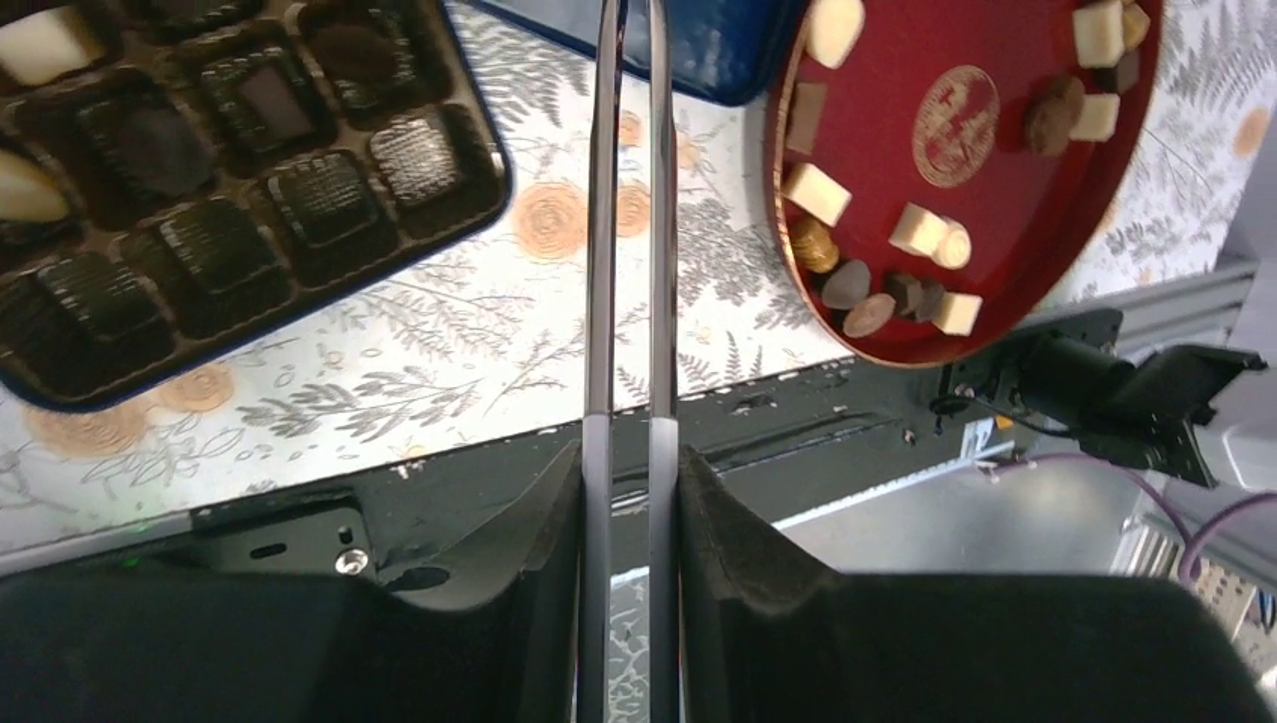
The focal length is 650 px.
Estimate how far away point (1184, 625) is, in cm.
3.2
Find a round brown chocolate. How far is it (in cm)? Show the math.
Pixel: (871, 312)
Edges: (843, 333), (894, 300)
Size in the image = sqrt((894 - 843)**2 + (333 - 300)**2) = 61 px
Actual size ~ 3.8 cm
Distance from the camera = focal length * actual size / size in the image = 650 * 3.8 / 61 = 40.5 cm
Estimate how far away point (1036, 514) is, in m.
0.638
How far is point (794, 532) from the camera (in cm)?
48.6
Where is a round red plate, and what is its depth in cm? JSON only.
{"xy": [941, 76], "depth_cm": 37.8}
